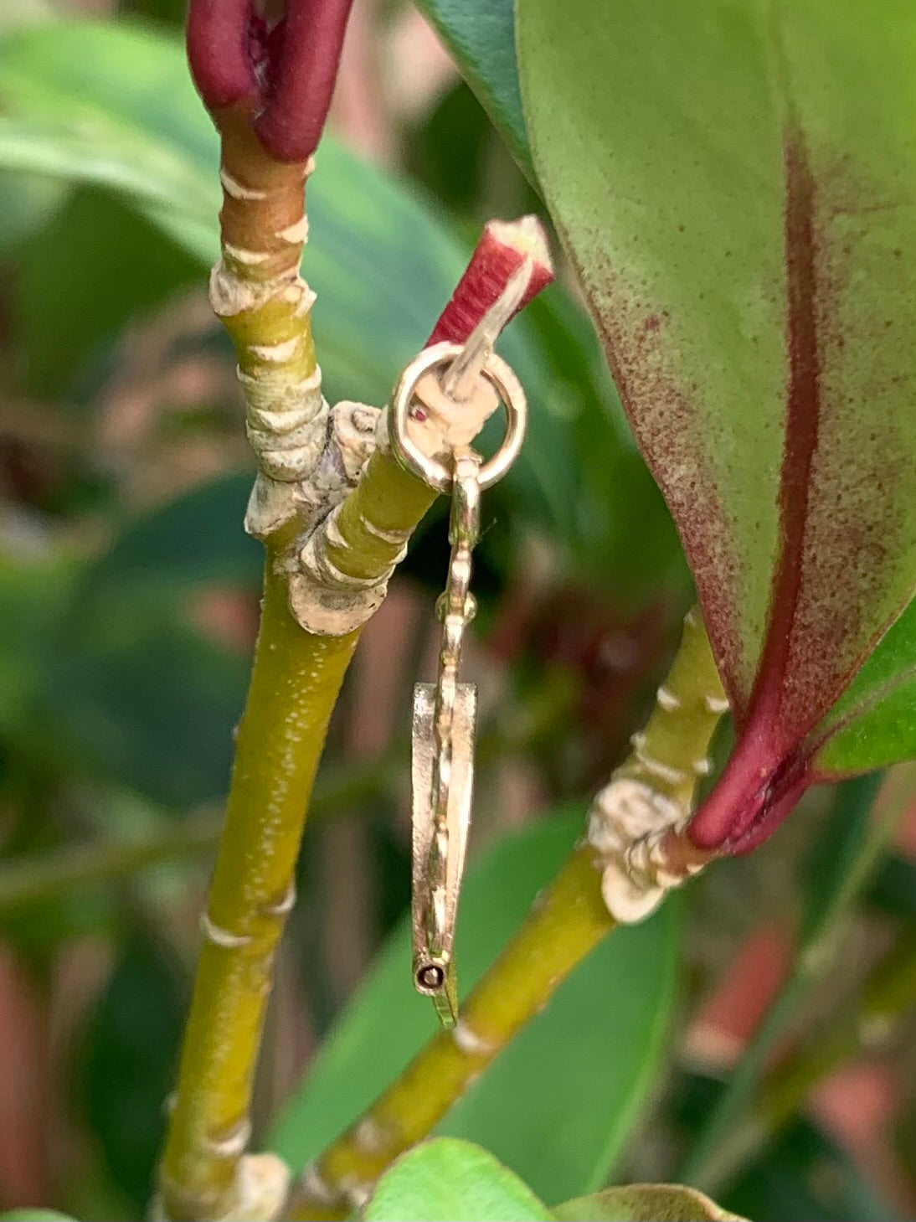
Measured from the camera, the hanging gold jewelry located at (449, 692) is 10.0 centimetres away.
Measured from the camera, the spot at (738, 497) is 10.3 centimetres away.
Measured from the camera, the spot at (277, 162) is 8.9 centimetres away.
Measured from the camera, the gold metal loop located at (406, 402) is 9.0 centimetres away.
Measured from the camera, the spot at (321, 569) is 9.7 centimetres away.
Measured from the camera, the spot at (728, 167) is 9.4 centimetres away.
